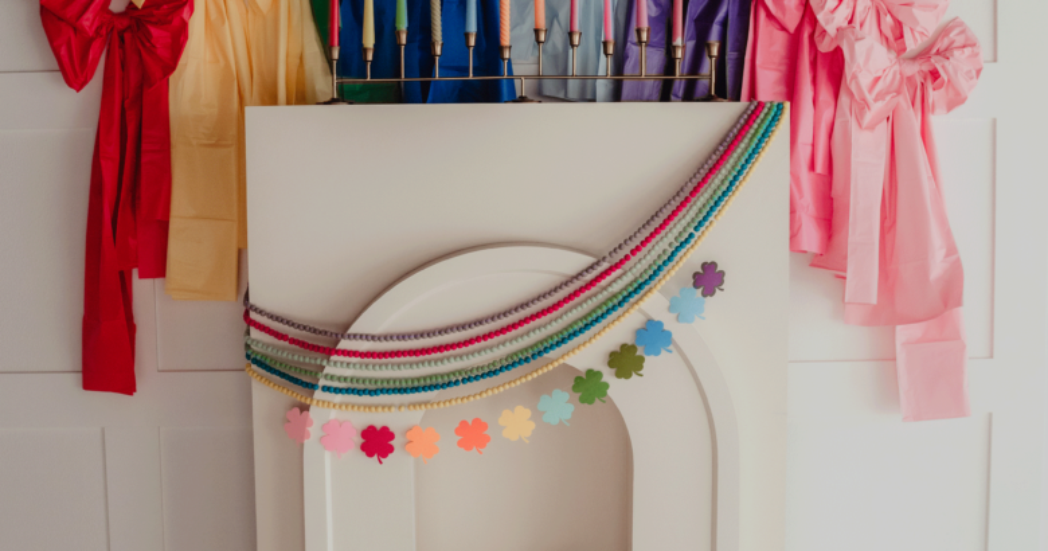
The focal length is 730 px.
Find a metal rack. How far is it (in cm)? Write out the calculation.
Location: (542, 39)
Edge pixels: (332, 67), (715, 63)
Size in pixels = sqrt((715 - 332)^2 + (67 - 63)^2) = 383 px
True size ≈ 72.0 cm
Distance = focal length * true size / size in pixels = 730 * 72.0 / 383 = 137.2 cm
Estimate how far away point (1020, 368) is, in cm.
169.1
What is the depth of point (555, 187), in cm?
133.1
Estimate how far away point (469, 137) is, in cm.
132.1
